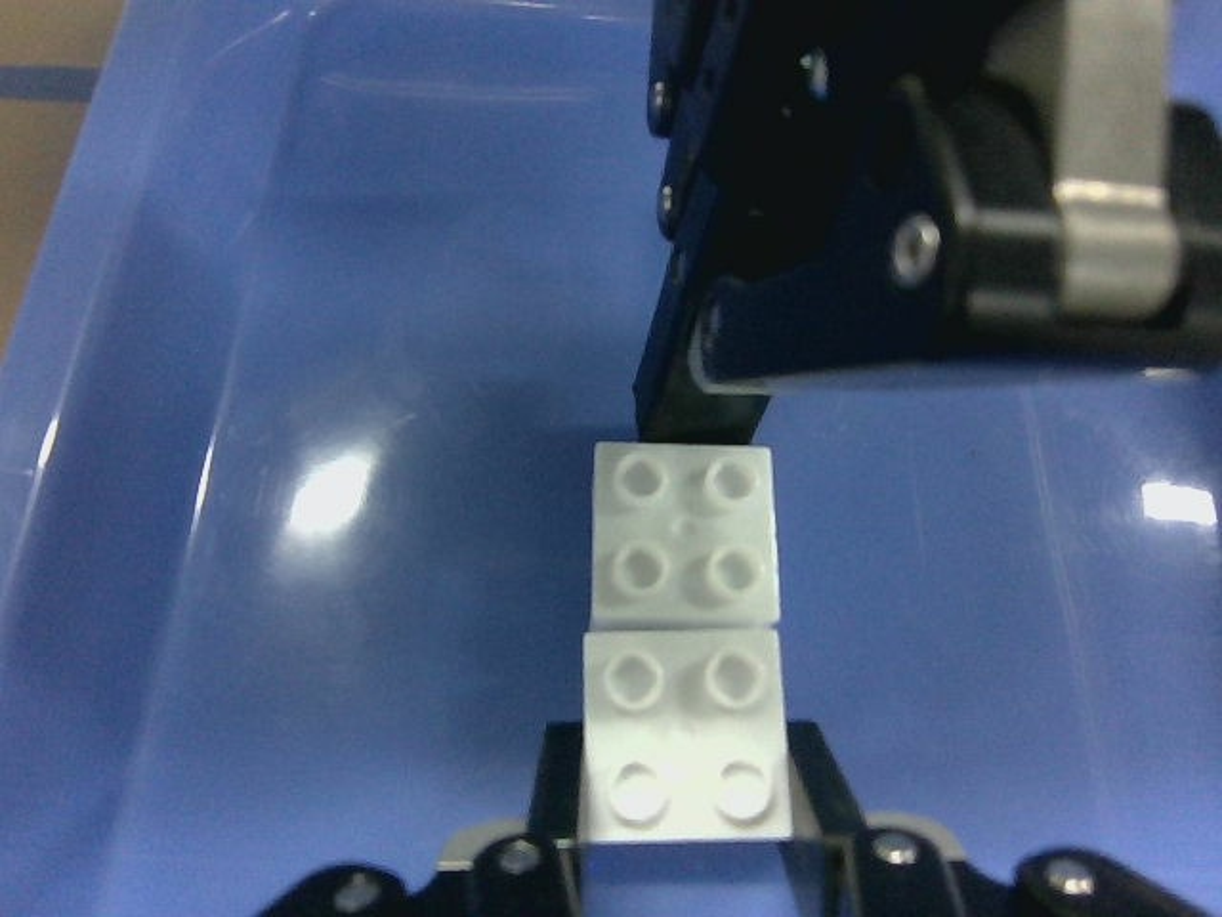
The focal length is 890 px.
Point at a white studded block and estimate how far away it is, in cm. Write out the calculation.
Location: (684, 530)
Edges: (685, 446), (685, 627)
Apparent size = 627 - 446 = 181 px
Physical size: about 3.2 cm
Depth = focal length * physical size / apparent size = 890 * 3.2 / 181 = 15.7 cm
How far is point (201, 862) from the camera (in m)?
0.15
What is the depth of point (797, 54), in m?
0.09
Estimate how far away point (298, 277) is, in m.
0.19
